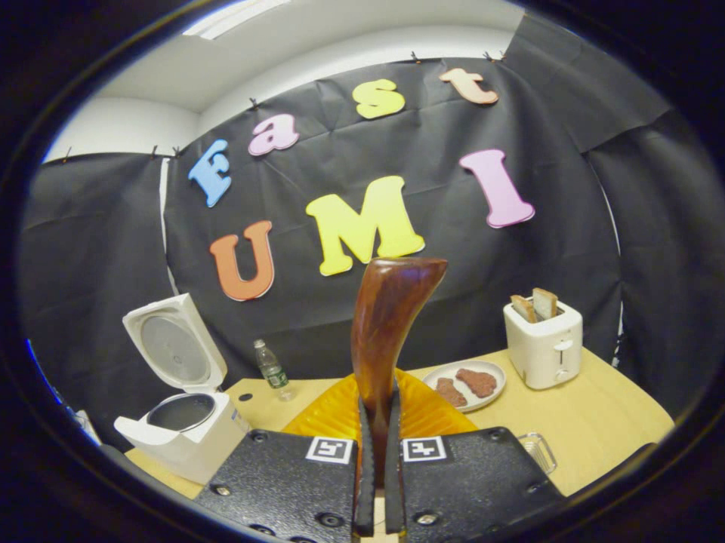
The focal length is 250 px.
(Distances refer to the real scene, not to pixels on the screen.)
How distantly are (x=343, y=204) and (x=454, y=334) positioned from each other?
0.628m

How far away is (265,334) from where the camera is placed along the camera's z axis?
842mm

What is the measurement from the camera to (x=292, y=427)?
77mm

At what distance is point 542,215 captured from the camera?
637 mm

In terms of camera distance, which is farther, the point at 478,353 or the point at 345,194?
the point at 345,194

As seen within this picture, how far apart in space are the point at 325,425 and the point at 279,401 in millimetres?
685

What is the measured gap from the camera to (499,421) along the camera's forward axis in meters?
0.313

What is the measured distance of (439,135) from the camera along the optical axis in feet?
2.365

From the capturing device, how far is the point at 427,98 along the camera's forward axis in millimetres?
716

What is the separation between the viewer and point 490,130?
2.157 feet

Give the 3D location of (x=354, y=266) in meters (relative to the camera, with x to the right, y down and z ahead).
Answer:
(-0.027, -0.019, 0.812)

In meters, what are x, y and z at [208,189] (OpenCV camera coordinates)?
(-0.714, -0.427, 0.887)

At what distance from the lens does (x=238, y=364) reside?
0.872m

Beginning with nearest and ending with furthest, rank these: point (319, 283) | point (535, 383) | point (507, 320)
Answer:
point (535, 383) < point (507, 320) < point (319, 283)

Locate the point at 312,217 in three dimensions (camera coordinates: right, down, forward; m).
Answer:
(-0.180, -0.218, 0.834)

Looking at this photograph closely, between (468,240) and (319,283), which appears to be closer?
(468,240)

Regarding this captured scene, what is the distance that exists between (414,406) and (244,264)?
0.913 m

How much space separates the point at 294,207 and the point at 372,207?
28.5 centimetres

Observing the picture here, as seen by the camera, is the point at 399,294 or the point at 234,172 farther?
the point at 234,172

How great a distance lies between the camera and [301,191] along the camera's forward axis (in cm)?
83.7

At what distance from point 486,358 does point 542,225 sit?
531 millimetres

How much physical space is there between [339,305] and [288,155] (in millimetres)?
686

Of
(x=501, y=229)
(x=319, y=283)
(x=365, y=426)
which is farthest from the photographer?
(x=319, y=283)
